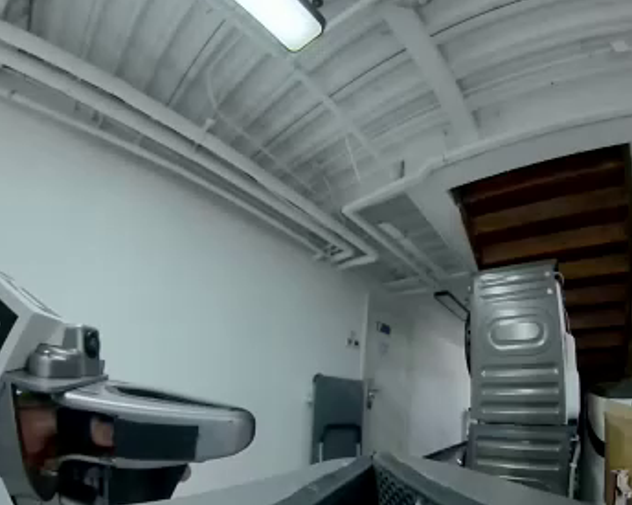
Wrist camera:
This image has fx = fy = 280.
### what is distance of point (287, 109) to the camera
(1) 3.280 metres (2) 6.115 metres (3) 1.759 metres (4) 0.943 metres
3

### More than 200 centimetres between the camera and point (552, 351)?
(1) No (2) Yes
1

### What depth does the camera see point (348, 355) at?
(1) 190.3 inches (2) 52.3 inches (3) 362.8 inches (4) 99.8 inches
4

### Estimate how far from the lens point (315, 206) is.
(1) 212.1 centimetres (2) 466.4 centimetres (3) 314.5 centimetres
1

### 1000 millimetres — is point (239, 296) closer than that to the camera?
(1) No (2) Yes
1

